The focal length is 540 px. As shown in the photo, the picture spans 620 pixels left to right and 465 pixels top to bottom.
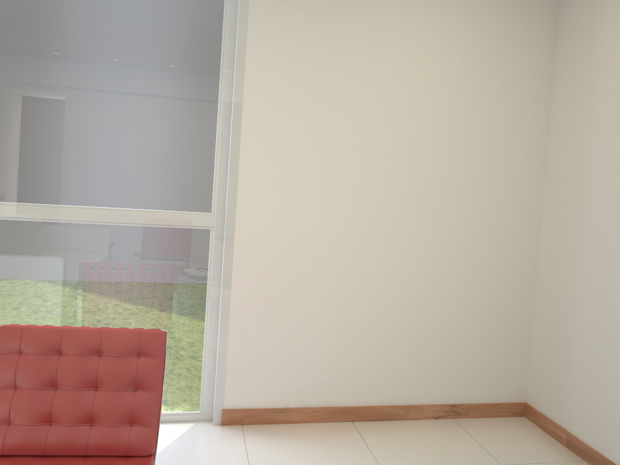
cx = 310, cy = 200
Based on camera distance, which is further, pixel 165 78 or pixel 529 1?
pixel 529 1

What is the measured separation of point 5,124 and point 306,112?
1699mm

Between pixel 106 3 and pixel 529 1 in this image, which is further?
pixel 529 1

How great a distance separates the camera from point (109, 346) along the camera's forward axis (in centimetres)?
228

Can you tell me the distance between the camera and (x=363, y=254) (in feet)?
11.1

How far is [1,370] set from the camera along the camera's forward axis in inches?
87.4

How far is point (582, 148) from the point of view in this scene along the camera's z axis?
3.29 metres

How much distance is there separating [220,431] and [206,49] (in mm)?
2264

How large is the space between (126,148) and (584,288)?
2.83m

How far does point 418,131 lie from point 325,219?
32.5 inches

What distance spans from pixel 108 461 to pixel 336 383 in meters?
1.58

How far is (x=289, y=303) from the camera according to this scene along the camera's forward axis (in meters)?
3.30

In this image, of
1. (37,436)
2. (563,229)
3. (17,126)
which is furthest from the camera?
(563,229)

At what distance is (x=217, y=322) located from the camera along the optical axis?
10.7ft

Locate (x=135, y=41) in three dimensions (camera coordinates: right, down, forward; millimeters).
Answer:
(-1008, -923, 3103)

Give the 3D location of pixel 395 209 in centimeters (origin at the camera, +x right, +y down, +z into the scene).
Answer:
(55, 6, 341)

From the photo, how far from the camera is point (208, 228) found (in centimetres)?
324

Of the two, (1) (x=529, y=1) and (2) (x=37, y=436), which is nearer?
(2) (x=37, y=436)

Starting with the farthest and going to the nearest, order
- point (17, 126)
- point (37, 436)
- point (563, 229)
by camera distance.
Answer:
point (563, 229)
point (17, 126)
point (37, 436)

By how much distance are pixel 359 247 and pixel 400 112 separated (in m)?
0.89

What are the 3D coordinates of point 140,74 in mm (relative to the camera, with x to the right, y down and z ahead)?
(-987, -733, 3116)

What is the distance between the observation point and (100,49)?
3.06m

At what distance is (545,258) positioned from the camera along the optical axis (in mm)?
3564
